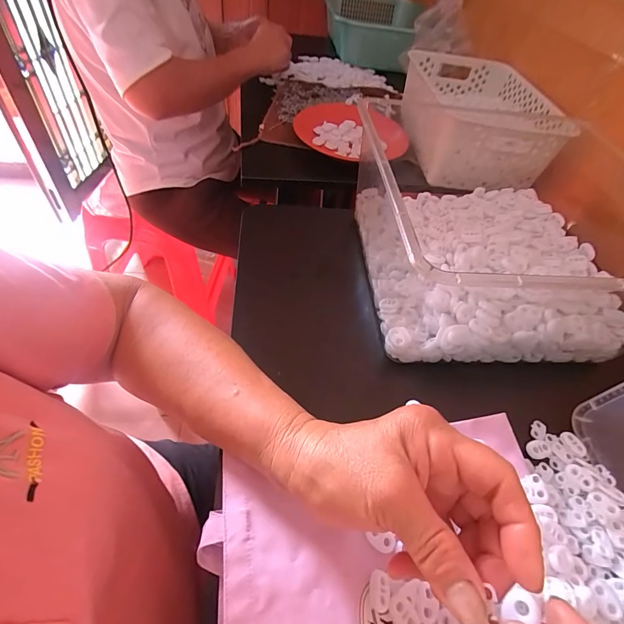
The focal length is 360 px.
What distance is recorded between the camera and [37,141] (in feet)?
3.71

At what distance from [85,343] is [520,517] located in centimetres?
29.2

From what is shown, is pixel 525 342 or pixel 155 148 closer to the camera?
pixel 525 342

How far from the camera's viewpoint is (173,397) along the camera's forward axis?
0.26 metres

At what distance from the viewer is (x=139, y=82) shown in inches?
21.07

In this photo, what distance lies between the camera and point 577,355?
36.5cm

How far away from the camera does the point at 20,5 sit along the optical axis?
96.7cm

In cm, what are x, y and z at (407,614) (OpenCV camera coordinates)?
(6.1, 19.3, 22.8)

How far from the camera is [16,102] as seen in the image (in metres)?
1.03

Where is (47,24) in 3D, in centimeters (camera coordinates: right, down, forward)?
(-77.0, -83.6, 104.0)

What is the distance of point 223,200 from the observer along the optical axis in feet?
2.65

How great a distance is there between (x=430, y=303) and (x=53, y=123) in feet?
4.63

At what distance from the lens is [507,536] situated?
0.17 m

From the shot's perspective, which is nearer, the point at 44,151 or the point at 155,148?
the point at 155,148

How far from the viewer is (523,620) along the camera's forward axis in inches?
6.07

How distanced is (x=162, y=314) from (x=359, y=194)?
297 mm

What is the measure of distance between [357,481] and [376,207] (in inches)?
14.75

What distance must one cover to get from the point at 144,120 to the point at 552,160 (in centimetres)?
70.5

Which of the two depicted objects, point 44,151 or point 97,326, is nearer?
point 97,326

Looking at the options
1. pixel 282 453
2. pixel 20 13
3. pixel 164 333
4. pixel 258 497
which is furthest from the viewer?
pixel 20 13

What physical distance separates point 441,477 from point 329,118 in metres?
0.64

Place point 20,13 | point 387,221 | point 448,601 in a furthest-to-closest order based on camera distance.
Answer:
point 20,13 > point 387,221 > point 448,601

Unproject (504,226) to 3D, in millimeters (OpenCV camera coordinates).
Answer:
(235, -104, 435)
